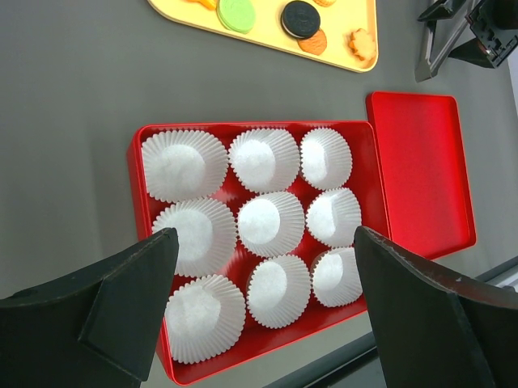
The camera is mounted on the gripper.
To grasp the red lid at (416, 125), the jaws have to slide right.
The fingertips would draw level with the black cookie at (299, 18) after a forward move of 31.1 centimetres.
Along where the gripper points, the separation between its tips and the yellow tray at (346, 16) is 37.6 centimetres.
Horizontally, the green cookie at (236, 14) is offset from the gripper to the left.
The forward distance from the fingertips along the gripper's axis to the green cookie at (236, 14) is 28.3 centimetres.
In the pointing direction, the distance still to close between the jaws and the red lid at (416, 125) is 30.6 centimetres.
